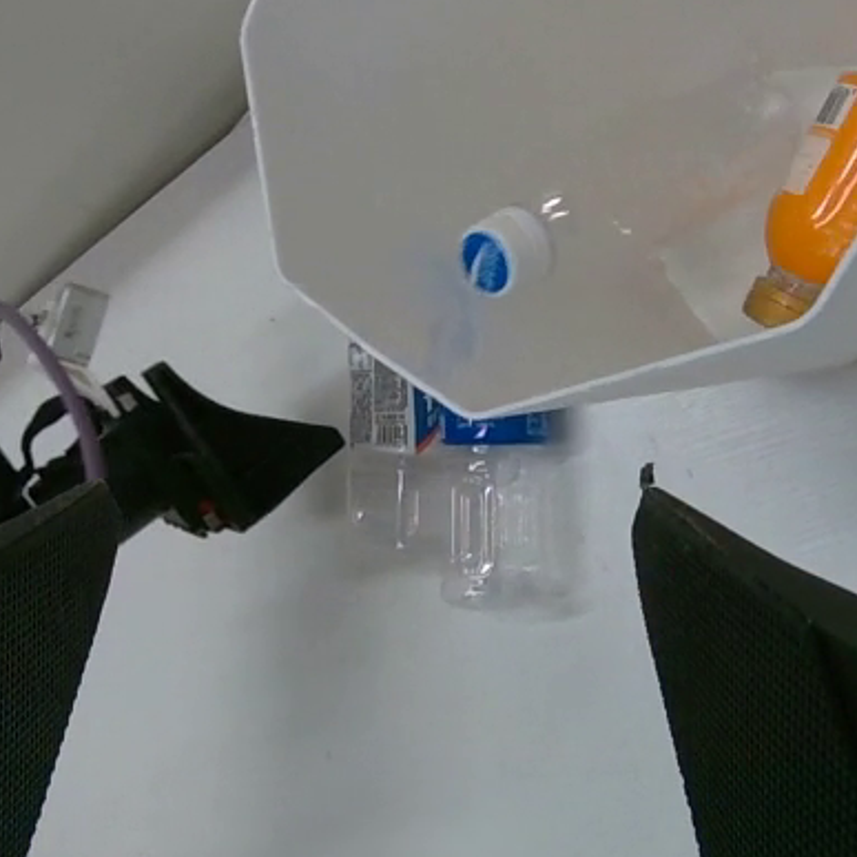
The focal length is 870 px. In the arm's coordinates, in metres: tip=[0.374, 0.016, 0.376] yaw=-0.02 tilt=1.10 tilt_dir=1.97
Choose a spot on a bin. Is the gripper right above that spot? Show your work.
Bin: at (397, 45)
Going straight down, the gripper lands at: (840, 476)
Error right in the image ~ -0.091 m
Error up in the image ~ 0.153 m
Image right, in the arm's axes = (cos(yaw), sin(yaw)) = (cos(-0.02), sin(-0.02)) = (1.000, -0.020)
Image up, in the arm's axes = (-sin(yaw), cos(yaw)) = (0.020, 1.000)
Move = error right * image right + error up * image up = -0.091 * (1.000, -0.020) + 0.153 * (0.020, 1.000) = (-0.088, 0.155) m
Target = tip + move = (0.374, 0.016) + (-0.088, 0.155) = (0.286, 0.171) m
Distance to move = sqrt((-0.088)**2 + 0.155**2) = 0.178 m
Lined up (within 0.02 m)? 0.178 >= 0.02, so no
